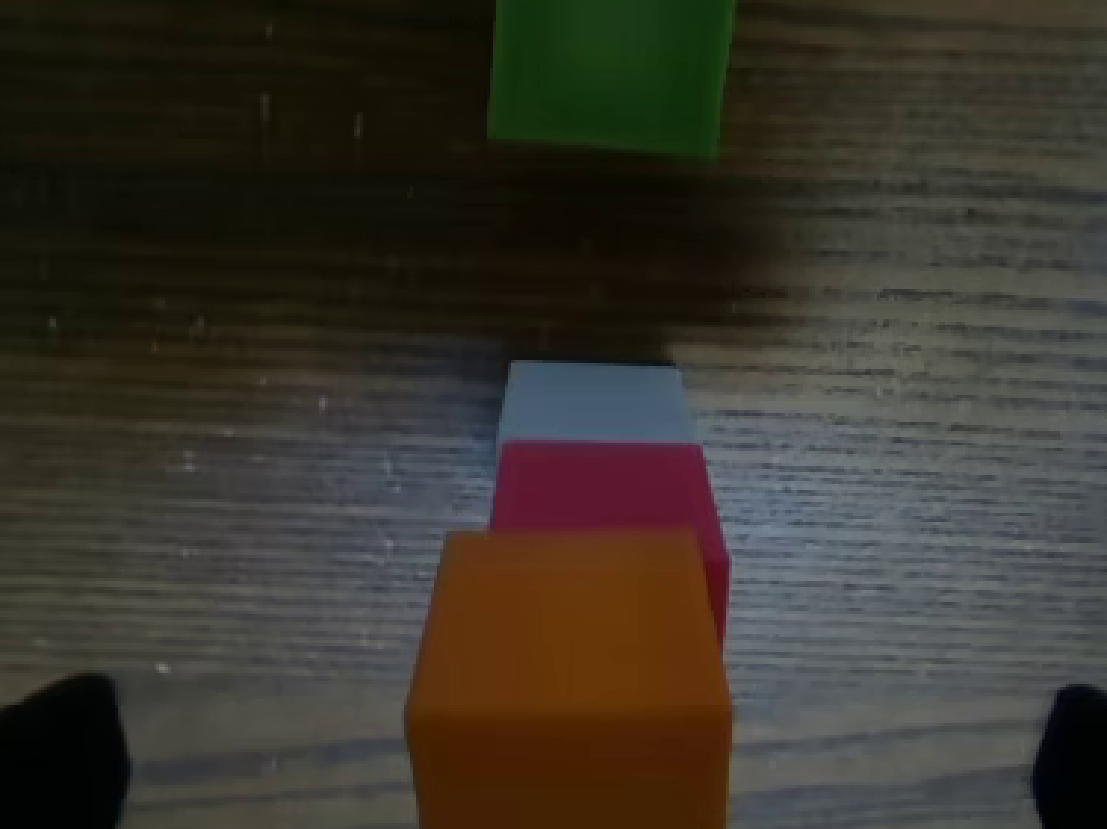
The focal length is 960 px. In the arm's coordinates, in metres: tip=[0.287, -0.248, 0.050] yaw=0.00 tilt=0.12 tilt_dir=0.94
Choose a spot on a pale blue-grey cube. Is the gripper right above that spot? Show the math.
Pale blue-grey cube: at (597, 402)
Going straight down, the gripper lands at: (571, 742)
Error right in the picture ≈ 0.004 m
Error up in the picture ≈ 0.018 m
Picture right, in the arm's axes = (cos(yaw), sin(yaw)) = (cos(0.00), sin(0.00)) = (1.000, 0.000)
Picture up, in the arm's axes = (-sin(yaw), cos(yaw)) = (0.000, 1.000)
Move = error right × picture right + error up × picture up = 0.004 × (1.000, 0.000) + 0.018 × (0.000, 1.000) = (0.004, 0.018) m
Target = tip + move = (0.287, -0.248) + (0.004, 0.018) = (0.291, -0.230) m
Distance to move = √(0.004² + 0.018²) = 0.018 m
Lined up (within 0.02 m)? 0.018 < 0.02, so yes
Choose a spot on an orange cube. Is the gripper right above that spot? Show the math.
Orange cube: at (568, 629)
Going straight down, the gripper lands at: (571, 742)
Error right in the picture ≈ -0.001 m
Error up in the picture ≈ 0.018 m
Picture right, in the arm's axes = (cos(yaw), sin(yaw)) = (cos(0.00), sin(0.00)) = (1.000, 0.000)
Picture up, in the arm's axes = (-sin(yaw), cos(yaw)) = (0.000, 1.000)
Move = error right × picture right + error up × picture up = -0.001 × (1.000, 0.000) + 0.018 × (0.000, 1.000) = (-0.001, 0.018) m
Target = tip + move = (0.287, -0.248) + (-0.001, 0.018) = (0.286, -0.230) m
Distance to move = √((-0.001)² + 0.018²) = 0.018 m
Lined up (within 0.02 m)? 0.018 < 0.02, so yes
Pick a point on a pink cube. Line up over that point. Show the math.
Pink cube: at (609, 488)
Going straight down, the gripper lands at: (571, 742)
Error right in the picture ≈ 0.004 m
Error up in the picture ≈ 0.016 m
Picture right, in the arm's axes = (cos(yaw), sin(yaw)) = (cos(0.00), sin(0.00)) = (1.000, 0.000)
Picture up, in the arm's axes = (-sin(yaw), cos(yaw)) = (0.000, 1.000)
Move = error right × picture right + error up × picture up = 0.004 × (1.000, 0.000) + 0.016 × (0.000, 1.000) = (0.004, 0.016) m
Target = tip + move = (0.287, -0.248) + (0.004, 0.016) = (0.291, -0.232) m
Distance to move = √(0.004² + 0.016²) = 0.016 m
Lined up already (within 0.02 m)? 0.016 < 0.02, so yes
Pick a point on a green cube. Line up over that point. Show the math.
Green cube: at (615, 19)
Going straight down, the gripper lands at: (571, 742)
Error right in the picture ≈ 0.005 m
Error up in the picture ≈ 0.068 m
Picture right, in the arm's axes = (cos(yaw), sin(yaw)) = (cos(0.00), sin(0.00)) = (1.000, 0.000)
Picture up, in the arm's axes = (-sin(yaw), cos(yaw)) = (0.000, 1.000)
Move = error right × picture right + error up × picture up = 0.005 × (1.000, 0.000) + 0.068 × (0.000, 1.000) = (0.005, 0.068) m
Target = tip + move = (0.287, -0.248) + (0.005, 0.068) = (0.292, -0.180) m
Distance to move = √(0.005² + 0.068²) = 0.068 m
Lined up already (within 0.02 m)? 0.068 ≥ 0.02, so no
